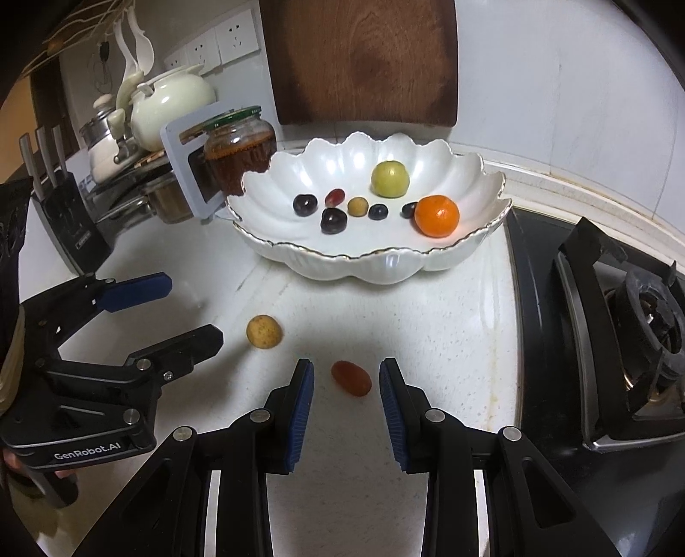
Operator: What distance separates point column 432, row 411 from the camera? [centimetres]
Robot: 7.8 centimetres
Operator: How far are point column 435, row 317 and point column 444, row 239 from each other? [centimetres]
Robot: 8.8 centimetres
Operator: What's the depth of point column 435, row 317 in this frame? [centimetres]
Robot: 19.8 centimetres
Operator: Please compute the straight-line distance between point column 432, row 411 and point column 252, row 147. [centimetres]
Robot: 33.1 centimetres
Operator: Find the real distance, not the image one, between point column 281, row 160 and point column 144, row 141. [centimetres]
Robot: 25.3 centimetres
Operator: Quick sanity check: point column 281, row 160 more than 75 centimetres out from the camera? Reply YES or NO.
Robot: NO
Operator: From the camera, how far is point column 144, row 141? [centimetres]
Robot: 27.5 centimetres
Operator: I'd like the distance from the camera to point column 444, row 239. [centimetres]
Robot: 24.2 centimetres
